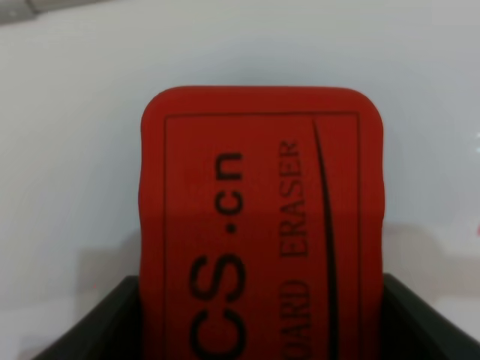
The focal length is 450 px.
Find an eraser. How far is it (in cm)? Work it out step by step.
Position in the image: (263, 217)
Endpoints: (140, 223), (382, 223)
Span in pixels = 382 - 140 = 242 px
Real span ~ 4.9 cm
Depth = focal length * real span / span in pixels = 450 * 4.9 / 242 = 9.1 cm
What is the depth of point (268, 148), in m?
0.093
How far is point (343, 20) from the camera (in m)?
0.131
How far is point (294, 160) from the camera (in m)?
0.093
